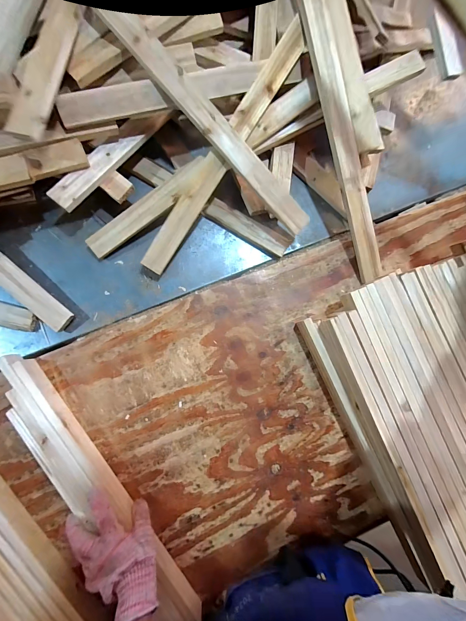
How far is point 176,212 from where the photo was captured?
1.567 feet

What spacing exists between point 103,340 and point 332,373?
0.404 metres

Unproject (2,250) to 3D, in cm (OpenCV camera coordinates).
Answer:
(-41.2, -10.7, 49.0)

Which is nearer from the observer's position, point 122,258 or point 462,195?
point 122,258

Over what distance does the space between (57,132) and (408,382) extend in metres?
0.686

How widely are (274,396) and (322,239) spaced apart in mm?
328

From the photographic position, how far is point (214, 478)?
1.574 feet

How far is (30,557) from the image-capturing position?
1.396ft

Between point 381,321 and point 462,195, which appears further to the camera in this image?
point 462,195

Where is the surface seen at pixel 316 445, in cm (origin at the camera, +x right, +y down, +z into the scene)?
(15.3, 24.5, 50.0)

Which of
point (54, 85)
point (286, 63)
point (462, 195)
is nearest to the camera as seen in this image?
point (54, 85)

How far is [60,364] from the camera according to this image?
47.2 centimetres

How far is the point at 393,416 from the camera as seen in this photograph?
0.437m

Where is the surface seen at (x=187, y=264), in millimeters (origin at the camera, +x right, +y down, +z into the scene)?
(-87, -88, 529)

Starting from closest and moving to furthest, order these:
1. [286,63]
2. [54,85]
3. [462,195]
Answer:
[54,85] → [286,63] → [462,195]

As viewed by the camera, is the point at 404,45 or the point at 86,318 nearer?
the point at 86,318

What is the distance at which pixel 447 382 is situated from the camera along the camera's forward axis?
1.476ft

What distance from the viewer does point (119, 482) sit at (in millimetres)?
460

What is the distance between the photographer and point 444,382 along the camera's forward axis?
45.0cm

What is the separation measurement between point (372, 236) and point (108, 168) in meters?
0.487

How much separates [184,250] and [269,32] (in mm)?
418

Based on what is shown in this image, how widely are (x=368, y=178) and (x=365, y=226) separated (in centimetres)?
14.5

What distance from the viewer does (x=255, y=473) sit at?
48.6 cm
